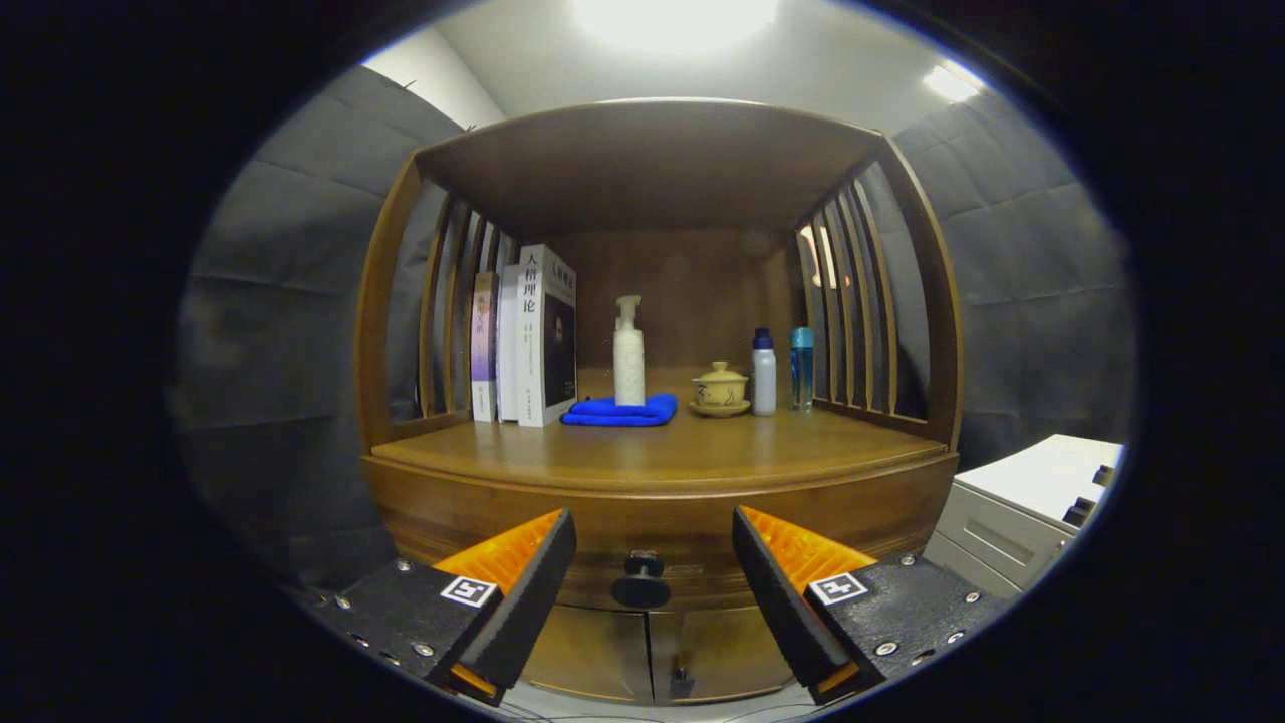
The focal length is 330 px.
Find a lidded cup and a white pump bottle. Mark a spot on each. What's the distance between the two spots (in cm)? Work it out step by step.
Lidded cup: at (720, 387), depth ≈ 43.7 cm
White pump bottle: at (628, 354), depth ≈ 45.1 cm
Offset across the image ≈ 13.4 cm
Depth offset = 45.1 - 43.7 = 1.4 cm
Distance = √(offset across the image² + depth offset²) = √(13.4² + 1.4²) = 13.5 cm
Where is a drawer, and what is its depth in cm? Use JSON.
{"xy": [653, 523], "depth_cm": 19.6}
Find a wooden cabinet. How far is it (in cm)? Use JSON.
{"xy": [381, 331], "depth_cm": 24.0}
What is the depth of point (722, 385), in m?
0.436
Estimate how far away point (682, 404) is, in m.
0.554
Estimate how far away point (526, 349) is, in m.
0.385
